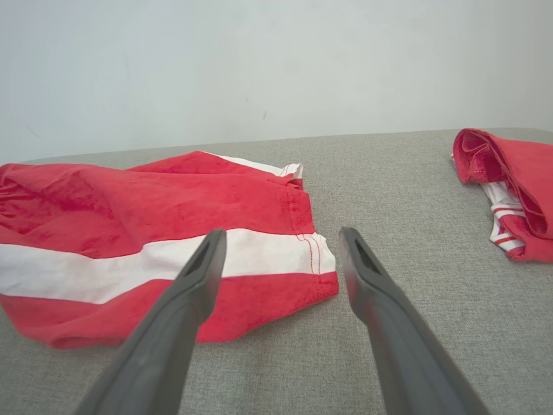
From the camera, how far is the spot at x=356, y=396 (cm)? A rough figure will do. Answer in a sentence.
The depth of the spot at x=356, y=396 is 14 centimetres.
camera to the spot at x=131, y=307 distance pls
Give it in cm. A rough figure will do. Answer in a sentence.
Measured from the camera, the spot at x=131, y=307 is 18 centimetres away.
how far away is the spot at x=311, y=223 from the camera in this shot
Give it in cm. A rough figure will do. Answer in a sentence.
The camera is separated from the spot at x=311, y=223 by 22 centimetres.
